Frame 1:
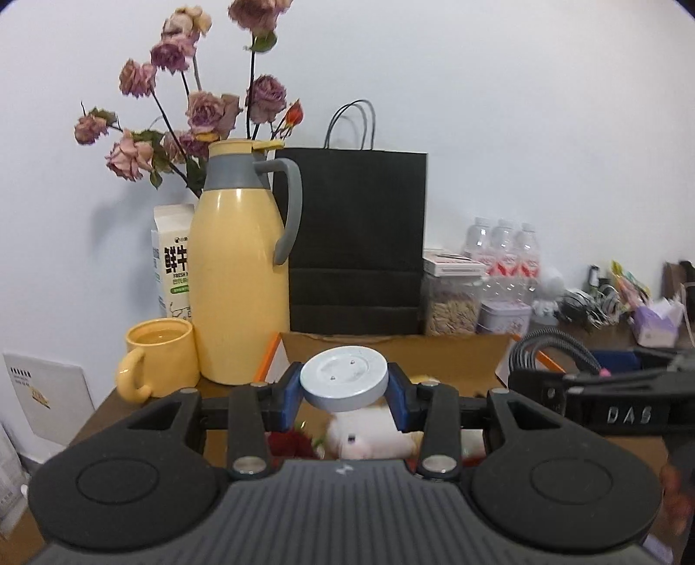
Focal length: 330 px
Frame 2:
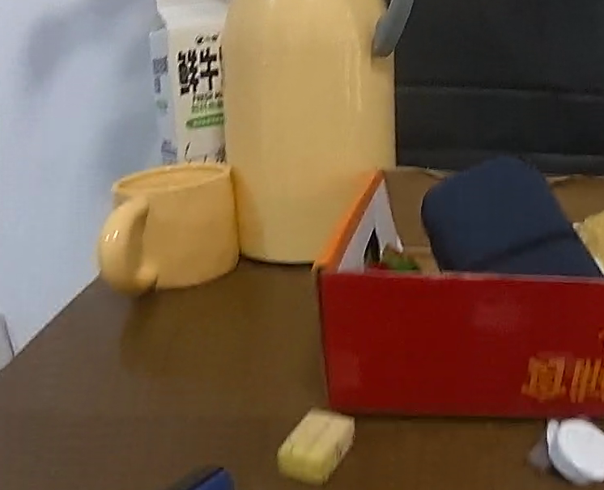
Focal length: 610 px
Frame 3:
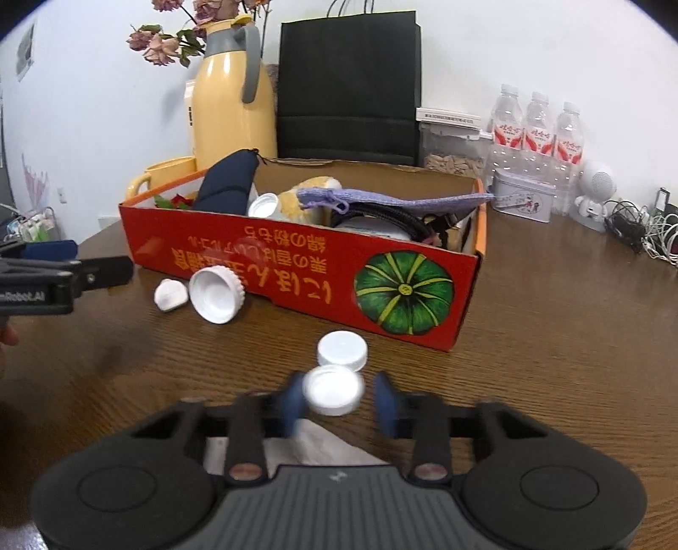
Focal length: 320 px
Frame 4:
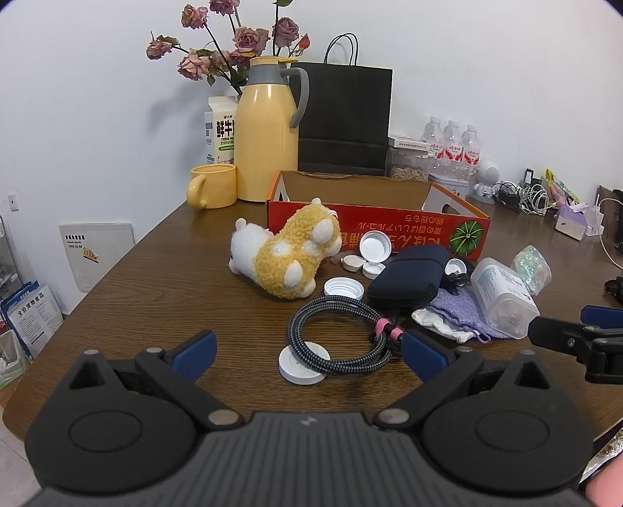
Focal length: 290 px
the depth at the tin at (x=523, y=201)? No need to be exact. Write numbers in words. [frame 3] forty-two centimetres
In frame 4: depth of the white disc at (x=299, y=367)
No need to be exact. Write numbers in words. twenty-one centimetres
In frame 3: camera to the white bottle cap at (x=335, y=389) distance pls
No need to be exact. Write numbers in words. fifteen centimetres
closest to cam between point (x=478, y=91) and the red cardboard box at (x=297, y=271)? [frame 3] the red cardboard box at (x=297, y=271)
